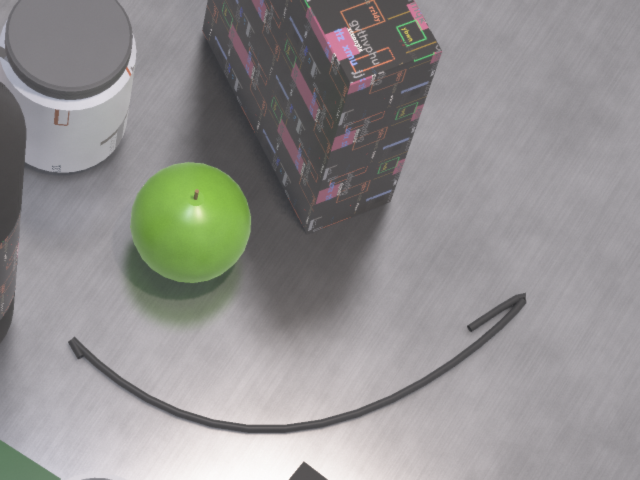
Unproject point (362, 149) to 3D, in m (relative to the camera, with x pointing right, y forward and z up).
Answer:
(0.026, 1.716, 0.055)

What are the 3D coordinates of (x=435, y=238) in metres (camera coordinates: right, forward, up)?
(0.074, 1.812, 0.001)

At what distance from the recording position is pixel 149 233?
5.671 ft

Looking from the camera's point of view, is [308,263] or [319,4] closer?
[319,4]

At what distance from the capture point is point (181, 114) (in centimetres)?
182.6

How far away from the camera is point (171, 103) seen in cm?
182.9

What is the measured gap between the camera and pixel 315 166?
173.4 centimetres

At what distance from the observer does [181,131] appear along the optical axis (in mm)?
1821

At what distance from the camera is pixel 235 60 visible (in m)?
1.81

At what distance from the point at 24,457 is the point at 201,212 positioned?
18.3cm

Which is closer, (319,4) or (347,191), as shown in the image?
(319,4)

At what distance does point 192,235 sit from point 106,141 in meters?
0.10

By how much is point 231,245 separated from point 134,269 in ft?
0.25

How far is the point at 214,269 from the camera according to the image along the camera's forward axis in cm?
173.9

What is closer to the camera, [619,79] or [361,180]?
[361,180]

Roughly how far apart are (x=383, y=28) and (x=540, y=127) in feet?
0.81

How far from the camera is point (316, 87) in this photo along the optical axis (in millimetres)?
1677

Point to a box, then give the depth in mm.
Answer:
(328,93), 1661 mm
